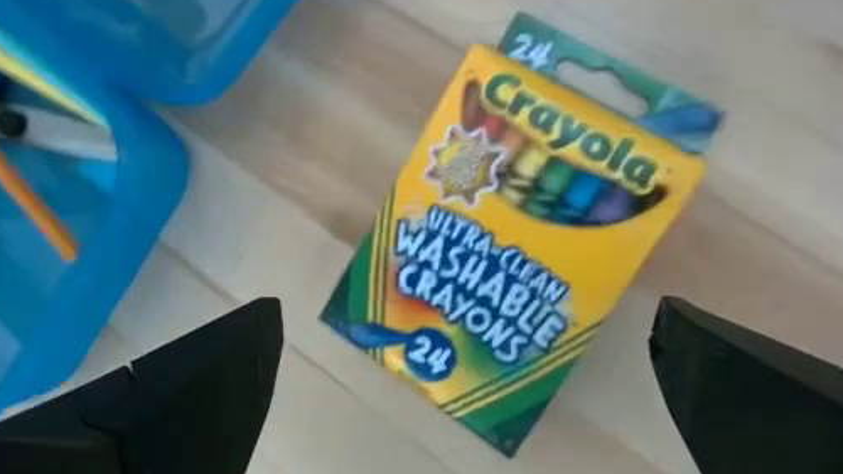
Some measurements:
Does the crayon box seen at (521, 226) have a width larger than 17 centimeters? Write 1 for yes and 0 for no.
0
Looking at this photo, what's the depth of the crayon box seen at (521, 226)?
About 150 millimeters
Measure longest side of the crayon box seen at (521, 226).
About 119 millimeters
